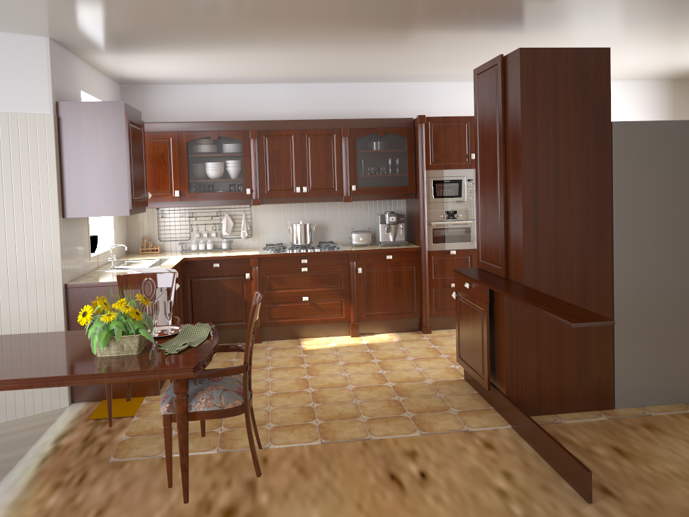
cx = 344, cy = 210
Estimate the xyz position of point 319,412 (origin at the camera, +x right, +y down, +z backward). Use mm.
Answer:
(-154, 1265, -3724)

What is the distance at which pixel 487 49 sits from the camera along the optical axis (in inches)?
184

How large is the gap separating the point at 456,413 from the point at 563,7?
2540 mm

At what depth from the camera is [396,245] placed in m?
5.70

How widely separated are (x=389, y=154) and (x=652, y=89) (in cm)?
312

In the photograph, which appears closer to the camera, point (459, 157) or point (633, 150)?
point (633, 150)

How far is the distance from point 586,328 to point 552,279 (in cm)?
37

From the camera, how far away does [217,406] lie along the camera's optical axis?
2.48 meters

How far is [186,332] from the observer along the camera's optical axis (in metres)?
2.69

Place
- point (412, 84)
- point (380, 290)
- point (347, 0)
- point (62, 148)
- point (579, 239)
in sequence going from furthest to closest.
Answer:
point (412, 84) > point (380, 290) > point (62, 148) > point (579, 239) > point (347, 0)

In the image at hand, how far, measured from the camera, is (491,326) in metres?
3.72

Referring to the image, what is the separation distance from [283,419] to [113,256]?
8.18 ft

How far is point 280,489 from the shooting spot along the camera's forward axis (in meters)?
2.82

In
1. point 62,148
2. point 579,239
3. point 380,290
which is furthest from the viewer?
point 380,290

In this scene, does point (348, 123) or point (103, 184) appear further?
point (348, 123)

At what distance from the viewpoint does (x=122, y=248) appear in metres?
5.59

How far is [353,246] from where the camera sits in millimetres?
5770

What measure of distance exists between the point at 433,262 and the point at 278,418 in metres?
2.47

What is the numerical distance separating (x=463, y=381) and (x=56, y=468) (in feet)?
8.55

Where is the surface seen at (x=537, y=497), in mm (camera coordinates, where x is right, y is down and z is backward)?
(870, 1292, -2685)

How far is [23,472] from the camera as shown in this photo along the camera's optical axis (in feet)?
10.1

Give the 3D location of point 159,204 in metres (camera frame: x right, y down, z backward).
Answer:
(-1.69, -0.06, -5.41)

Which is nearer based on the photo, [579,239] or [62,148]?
[579,239]
